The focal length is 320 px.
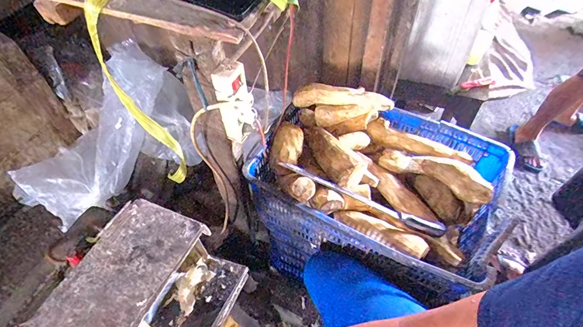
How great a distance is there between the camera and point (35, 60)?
1.358m

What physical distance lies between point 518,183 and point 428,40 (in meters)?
0.860

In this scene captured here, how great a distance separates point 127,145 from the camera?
1.318 m

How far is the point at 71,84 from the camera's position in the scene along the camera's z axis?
4.961 feet

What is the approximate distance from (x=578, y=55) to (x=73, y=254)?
8.194 ft

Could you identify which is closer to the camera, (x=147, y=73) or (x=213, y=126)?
(x=213, y=126)

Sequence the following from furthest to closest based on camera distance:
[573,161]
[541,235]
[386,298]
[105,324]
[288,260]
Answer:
[573,161], [541,235], [288,260], [386,298], [105,324]

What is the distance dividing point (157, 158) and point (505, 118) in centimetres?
178.9

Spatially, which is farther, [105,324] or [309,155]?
[309,155]

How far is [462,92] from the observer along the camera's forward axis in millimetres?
1232

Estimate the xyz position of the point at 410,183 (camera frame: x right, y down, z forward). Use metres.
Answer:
(0.326, 0.055, 0.885)

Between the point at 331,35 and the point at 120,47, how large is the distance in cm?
101.0

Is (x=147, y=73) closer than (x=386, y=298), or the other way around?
(x=386, y=298)

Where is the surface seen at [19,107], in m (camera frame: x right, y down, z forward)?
(-1.135, -0.235, 1.345)

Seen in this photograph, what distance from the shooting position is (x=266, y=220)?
3.183ft

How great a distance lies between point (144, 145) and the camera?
1.402m

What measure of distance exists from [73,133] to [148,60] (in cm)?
57.6

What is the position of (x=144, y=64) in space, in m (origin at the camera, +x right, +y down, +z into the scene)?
(-0.614, -0.416, 1.350)

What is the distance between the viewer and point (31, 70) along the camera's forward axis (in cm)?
135.0

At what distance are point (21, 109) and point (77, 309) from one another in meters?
1.279

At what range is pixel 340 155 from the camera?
0.797 meters

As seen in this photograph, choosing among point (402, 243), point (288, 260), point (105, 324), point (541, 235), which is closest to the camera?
point (105, 324)

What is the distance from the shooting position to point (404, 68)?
1.164 m
